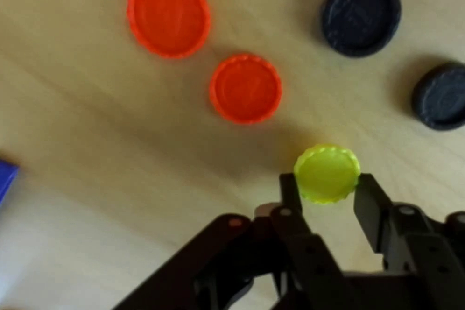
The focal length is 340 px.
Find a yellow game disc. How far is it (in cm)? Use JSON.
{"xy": [327, 164], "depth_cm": 15.7}
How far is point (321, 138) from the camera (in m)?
0.170
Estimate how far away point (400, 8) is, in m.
0.134
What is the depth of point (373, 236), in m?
0.141
